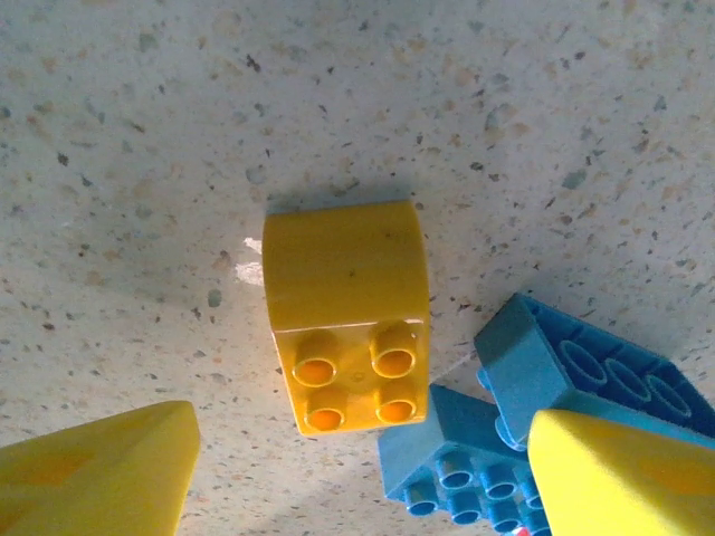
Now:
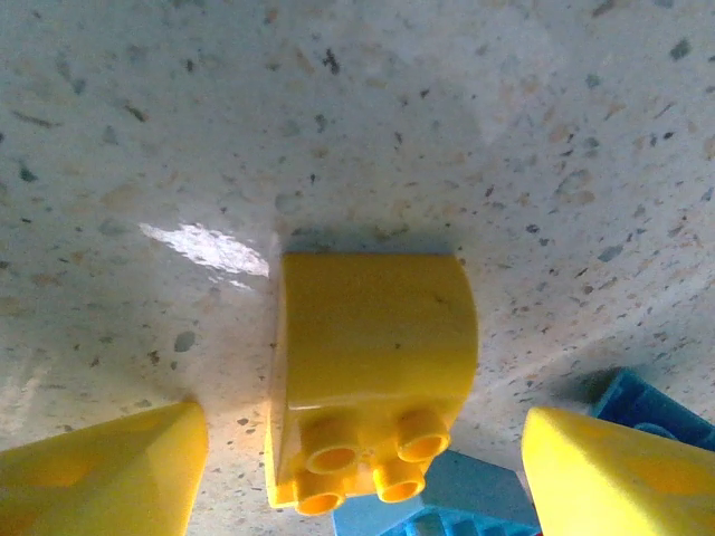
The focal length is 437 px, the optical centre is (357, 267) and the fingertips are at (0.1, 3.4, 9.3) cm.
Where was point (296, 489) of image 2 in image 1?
[306, 408]
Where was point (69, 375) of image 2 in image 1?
[143, 331]
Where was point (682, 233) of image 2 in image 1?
[651, 148]
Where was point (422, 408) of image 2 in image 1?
[388, 328]
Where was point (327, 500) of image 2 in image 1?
[332, 417]
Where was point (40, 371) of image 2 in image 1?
[124, 328]
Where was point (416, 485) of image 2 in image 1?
[410, 406]
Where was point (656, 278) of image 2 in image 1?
[644, 199]
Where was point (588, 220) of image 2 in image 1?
[532, 150]
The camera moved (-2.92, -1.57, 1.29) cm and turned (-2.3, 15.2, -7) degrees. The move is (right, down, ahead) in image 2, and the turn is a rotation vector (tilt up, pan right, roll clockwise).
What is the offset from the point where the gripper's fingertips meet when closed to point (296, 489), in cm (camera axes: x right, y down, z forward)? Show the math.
In image 1: (306, 408)
Lens distortion: small
Without the rotation = (306, 408) rotated by (2.3, -15.2, 7) degrees = (166, 384)
Parallax in x = 166 - 296 = -130 px
Pixels from centre = 166 - 357 = -191 px
Depth = (focal length * move right - pixels from centre * move ahead) / parallax = (437 * (-2.92) - (-191) * 1.29) / (-130) = (-1276.04 - (-246.39)) / (-130) = -1029.65 / (-130) = 7.9 cm
Right of the camera = (x - centre x) * depth / focal length = (296 - 357) * 7.9 / 437 = -1.1 cm
Down from the camera = (y - centre y) * depth / focal length = (489 - 267) * 7.9 / 437 = 4.0 cm
From the fingertips = (right, down, depth) - fingertips = (-1.1, 4.0, 7.9) - (0.1, 3.4, 9.3) = (-1.2, 0.6, -1.4) cm
Is that point where the fingertips would close? yes
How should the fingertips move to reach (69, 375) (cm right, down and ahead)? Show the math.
In image 1: (143, 331)
Lens distortion: small
Without the rotation = (143, 331) rotated by (2.3, -15.2, 7) degrees = (-32, 284)
Parallax in x = -32 - 69 = -101 px
Pixels from centre = -32 - 357 = -389 px
Depth = (focal length * move right - pixels from centre * move ahead) / parallax = (437 * (-2.92) - (-389) * 1.29) / (-101) = (-1276.04 - (-501.81)) / (-101) = -774.23 / (-101) = 7.7 cm
Right of the camera = (x - centre x) * depth / focal length = (69 - 357) * 7.7 / 437 = -5.1 cm
Down from the camera = (y - centre y) * depth / focal length = (375 - 267) * 7.7 / 437 = 1.9 cm
From the fingertips = (right, down, depth) - fingertips = (-5.1, 1.9, 7.7) - (0.1, 3.4, 9.3) = (-5.2, -1.5, -1.6) cm
Is that point where the fingertips would close? no
